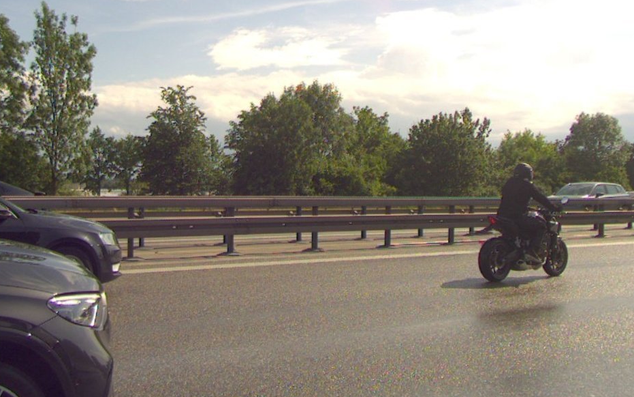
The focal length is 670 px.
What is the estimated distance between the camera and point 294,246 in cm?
1322

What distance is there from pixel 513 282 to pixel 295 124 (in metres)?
34.7

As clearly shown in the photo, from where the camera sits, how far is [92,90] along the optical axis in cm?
3566

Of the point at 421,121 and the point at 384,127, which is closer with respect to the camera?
the point at 421,121

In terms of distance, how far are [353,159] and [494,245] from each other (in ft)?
132

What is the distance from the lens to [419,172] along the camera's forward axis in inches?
2065

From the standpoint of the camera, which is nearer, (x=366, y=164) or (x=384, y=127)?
(x=366, y=164)

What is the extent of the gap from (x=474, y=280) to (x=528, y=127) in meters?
72.0

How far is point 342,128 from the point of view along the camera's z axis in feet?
168

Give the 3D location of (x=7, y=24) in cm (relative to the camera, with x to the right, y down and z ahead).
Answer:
(-1749, -943, 3556)

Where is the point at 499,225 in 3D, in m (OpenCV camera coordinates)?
(2.55, 0.36, 10.10)

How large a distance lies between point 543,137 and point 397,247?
226ft

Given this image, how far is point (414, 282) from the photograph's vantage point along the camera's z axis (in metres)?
9.59

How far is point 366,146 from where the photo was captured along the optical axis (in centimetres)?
6135

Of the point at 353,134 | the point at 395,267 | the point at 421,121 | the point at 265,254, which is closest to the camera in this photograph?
the point at 395,267

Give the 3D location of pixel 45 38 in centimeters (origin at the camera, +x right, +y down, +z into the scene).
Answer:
(-1445, -821, 3400)

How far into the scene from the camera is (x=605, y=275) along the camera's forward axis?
1089 centimetres

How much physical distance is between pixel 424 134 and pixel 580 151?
24474mm

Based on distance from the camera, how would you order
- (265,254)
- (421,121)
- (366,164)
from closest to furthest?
(265,254) < (366,164) < (421,121)

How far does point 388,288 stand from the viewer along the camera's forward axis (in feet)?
28.9

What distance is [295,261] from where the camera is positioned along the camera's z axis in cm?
1090

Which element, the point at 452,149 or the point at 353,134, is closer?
the point at 452,149

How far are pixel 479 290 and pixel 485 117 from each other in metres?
51.8
